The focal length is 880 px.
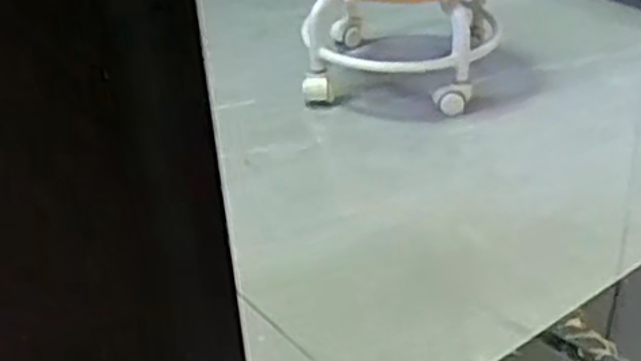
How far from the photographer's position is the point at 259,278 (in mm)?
874

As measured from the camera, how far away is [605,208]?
38.49 inches

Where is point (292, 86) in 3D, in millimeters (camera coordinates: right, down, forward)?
(-41, -141, 1336)

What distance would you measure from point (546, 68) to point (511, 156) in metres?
0.20

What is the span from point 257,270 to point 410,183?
244 mm

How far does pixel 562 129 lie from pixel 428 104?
0.576 feet

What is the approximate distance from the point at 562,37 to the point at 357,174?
41.2cm

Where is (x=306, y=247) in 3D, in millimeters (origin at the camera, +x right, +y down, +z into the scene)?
(-14, 69, 927)

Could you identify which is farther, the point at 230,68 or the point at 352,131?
the point at 230,68

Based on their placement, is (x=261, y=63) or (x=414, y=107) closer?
(x=414, y=107)

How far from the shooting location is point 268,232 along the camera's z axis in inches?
37.39

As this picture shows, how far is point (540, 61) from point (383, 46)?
267 mm

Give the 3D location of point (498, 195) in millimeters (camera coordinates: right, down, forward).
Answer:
(205, 18, 1004)

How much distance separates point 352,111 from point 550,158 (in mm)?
270

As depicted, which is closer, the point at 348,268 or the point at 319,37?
the point at 348,268

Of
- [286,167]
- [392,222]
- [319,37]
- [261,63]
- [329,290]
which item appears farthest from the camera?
[261,63]

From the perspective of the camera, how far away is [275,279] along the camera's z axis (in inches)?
34.25

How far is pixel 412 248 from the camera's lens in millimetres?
939

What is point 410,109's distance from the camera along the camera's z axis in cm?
114.5

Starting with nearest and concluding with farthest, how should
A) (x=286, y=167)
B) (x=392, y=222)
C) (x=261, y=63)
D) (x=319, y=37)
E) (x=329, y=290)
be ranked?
(x=329, y=290), (x=392, y=222), (x=286, y=167), (x=319, y=37), (x=261, y=63)

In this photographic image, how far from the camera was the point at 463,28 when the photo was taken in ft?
3.53

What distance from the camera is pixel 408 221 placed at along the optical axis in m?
0.98

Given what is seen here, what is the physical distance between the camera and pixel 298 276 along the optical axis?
0.88 metres
